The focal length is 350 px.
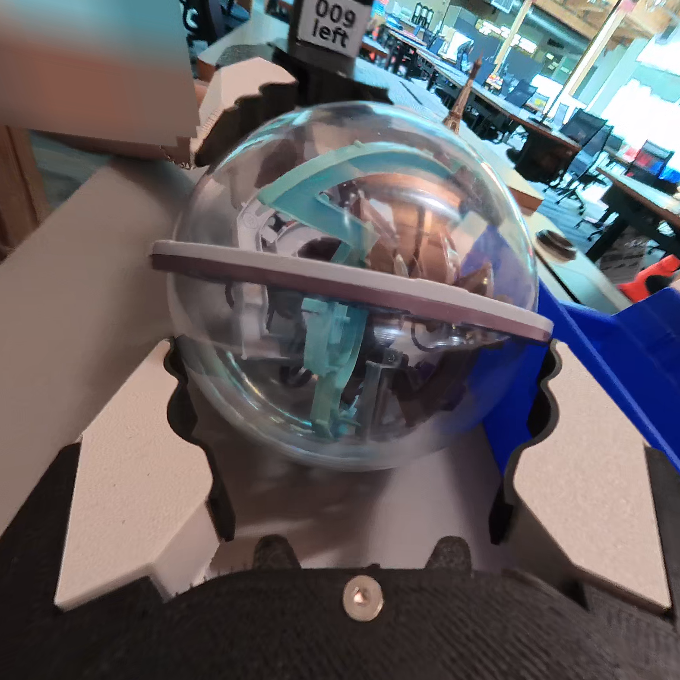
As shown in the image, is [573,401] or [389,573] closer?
[389,573]

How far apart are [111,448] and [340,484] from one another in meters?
0.128

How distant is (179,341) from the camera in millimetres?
123

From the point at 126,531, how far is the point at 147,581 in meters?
0.010

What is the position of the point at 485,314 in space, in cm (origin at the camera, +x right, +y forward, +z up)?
(4.0, 9.3, 0.7)

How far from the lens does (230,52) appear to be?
184 mm

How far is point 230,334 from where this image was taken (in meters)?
0.111

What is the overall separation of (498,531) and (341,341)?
2.45 inches

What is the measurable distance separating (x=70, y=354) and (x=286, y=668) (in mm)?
202

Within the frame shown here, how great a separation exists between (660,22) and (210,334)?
26.429 feet

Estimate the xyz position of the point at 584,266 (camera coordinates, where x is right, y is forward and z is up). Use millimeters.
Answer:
(464, 635, 137)

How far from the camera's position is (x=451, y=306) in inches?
3.52

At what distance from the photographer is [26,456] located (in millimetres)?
153

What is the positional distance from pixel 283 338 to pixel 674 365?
371 mm

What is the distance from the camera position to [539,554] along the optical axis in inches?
2.31

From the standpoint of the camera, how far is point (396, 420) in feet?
0.385

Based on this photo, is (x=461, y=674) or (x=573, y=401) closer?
(x=461, y=674)

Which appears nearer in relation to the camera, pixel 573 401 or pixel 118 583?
pixel 118 583

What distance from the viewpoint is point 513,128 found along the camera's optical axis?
3.065 metres

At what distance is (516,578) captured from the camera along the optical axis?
5.0 cm

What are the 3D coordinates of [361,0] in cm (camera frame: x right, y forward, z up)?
(1.4, 21.0, 19.5)
